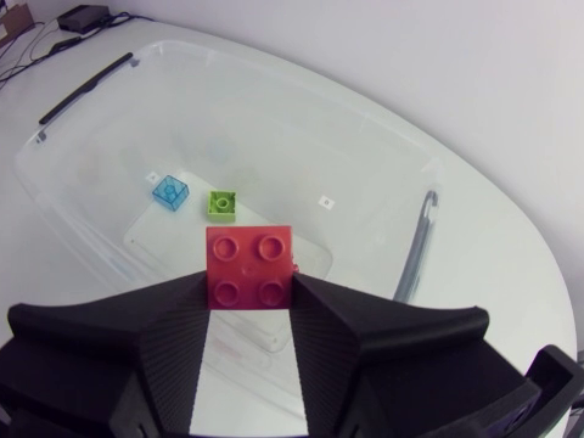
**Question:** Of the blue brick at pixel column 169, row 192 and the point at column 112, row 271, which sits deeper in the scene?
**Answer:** The blue brick at pixel column 169, row 192, by depth.

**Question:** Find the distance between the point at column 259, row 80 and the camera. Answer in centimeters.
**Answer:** I'd estimate 20.2 centimetres.

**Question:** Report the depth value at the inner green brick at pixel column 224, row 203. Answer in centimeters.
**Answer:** 31.6 centimetres.

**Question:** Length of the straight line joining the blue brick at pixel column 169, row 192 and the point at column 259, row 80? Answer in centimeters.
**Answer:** Somewhere around 18.1 centimetres.

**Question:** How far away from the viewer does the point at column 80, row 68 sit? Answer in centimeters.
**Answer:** Estimated at 43.7 centimetres.

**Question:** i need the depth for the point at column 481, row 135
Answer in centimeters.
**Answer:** Its depth is about 41.4 centimetres.

